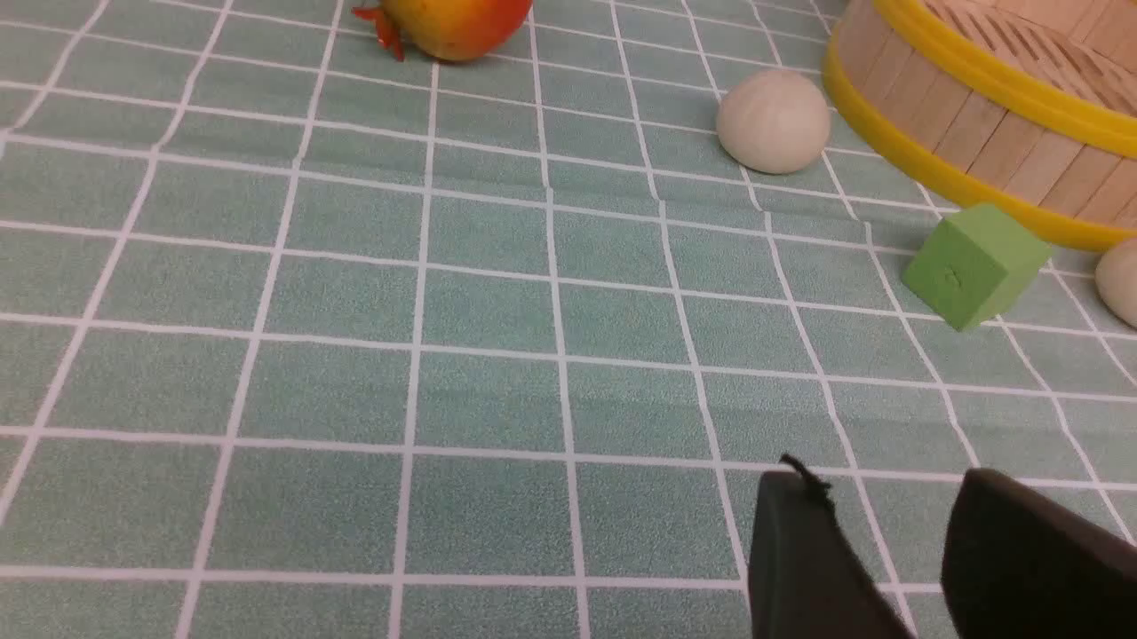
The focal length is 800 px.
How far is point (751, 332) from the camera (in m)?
0.298
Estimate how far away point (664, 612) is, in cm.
21.4
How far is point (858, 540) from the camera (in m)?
0.245
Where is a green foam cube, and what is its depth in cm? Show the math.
Pixel: (974, 264)
Opposite edges: (937, 313), (1013, 218)
Span in the image = √((1013 − 937)² + (313 − 218)²) = 122 px
True span ≈ 4.8 cm
Depth = focal length × true span ÷ span in the image = 800 × 4.8 ÷ 122 = 31.5 cm
